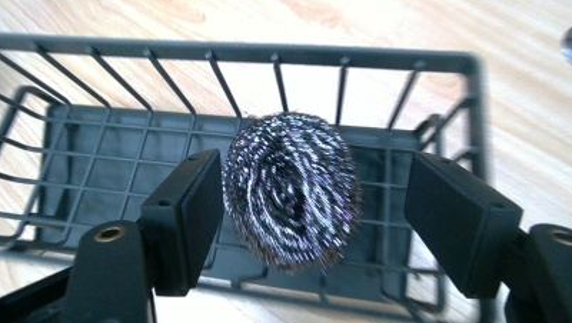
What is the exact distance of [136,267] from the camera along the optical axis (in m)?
0.06

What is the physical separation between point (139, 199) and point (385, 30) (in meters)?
0.21

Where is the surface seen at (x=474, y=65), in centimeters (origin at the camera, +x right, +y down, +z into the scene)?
(6.5, -3.4, 10.7)

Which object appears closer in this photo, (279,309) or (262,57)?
(262,57)

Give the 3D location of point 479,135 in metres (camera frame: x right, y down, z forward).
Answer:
(0.063, -0.009, 0.099)

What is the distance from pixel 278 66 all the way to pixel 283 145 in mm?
36

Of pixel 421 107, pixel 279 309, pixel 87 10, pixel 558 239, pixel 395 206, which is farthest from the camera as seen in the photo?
pixel 87 10

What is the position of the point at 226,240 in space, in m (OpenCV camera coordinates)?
(-0.032, 0.043, 0.169)

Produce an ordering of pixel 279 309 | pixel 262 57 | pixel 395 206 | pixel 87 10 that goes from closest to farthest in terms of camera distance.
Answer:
pixel 262 57 → pixel 395 206 → pixel 279 309 → pixel 87 10

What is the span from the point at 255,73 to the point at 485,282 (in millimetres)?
205

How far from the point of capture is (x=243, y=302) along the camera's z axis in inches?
7.27

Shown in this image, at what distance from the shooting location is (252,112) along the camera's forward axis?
22.8 cm

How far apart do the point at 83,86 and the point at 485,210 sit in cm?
18.6

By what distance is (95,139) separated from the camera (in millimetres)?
190

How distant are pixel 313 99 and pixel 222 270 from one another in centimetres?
13.1

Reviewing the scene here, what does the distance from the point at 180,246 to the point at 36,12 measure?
0.34 meters

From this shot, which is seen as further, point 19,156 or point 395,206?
point 19,156

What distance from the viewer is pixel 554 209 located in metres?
0.18

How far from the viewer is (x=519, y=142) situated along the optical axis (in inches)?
7.85

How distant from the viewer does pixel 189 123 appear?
18.5 centimetres

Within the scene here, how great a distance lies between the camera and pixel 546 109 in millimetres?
205

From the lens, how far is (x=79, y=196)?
0.17 m

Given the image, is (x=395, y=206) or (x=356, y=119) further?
(x=356, y=119)
